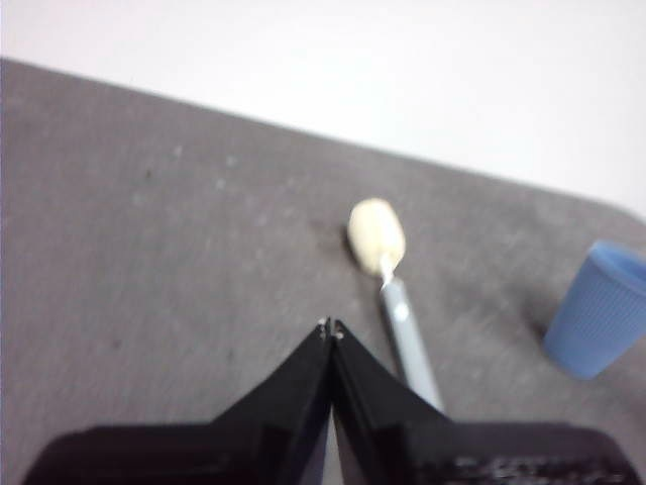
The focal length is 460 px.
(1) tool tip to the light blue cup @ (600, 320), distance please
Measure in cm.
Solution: roughly 36.9 cm
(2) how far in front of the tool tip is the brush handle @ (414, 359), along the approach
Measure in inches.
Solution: roughly 7.2 in
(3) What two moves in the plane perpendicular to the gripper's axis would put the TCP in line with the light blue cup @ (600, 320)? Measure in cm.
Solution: right: 24.0 cm, down: 13.7 cm
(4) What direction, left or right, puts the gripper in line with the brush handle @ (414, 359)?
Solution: right
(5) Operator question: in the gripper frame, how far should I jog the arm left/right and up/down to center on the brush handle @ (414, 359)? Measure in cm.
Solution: right: 6.4 cm, down: 13.5 cm
